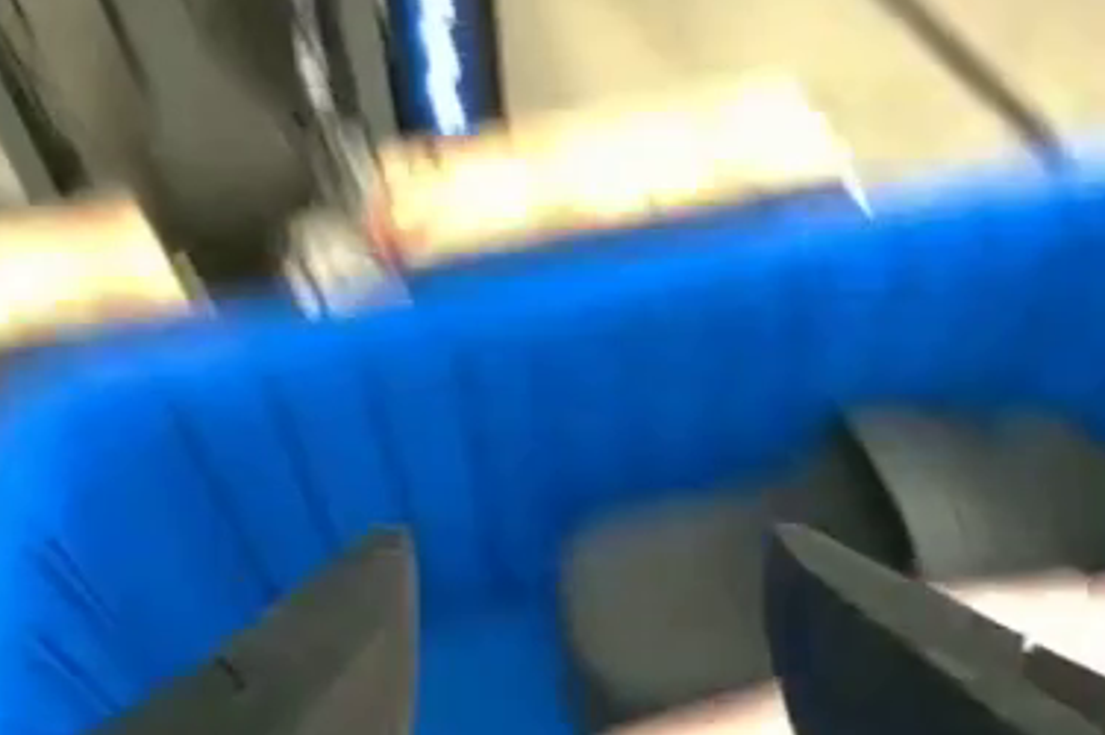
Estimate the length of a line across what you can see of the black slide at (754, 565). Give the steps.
True span ~ 22.8 cm
Edges: (562, 628), (1104, 451)
Span in pixels = sqrt((1104 - 562)**2 + (628 - 451)**2) = 570 px
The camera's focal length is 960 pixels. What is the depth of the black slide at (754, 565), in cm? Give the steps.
Depth = focal length * true span / span in pixels = 960 * 22.8 / 570 = 38.4 cm
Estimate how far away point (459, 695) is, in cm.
42.4
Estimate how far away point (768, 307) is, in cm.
36.0
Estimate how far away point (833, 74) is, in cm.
226.2
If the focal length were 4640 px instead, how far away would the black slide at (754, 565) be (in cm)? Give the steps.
Depth = focal length * true span / span in pixels = 4640 * 22.8 / 570 = 185.6 cm
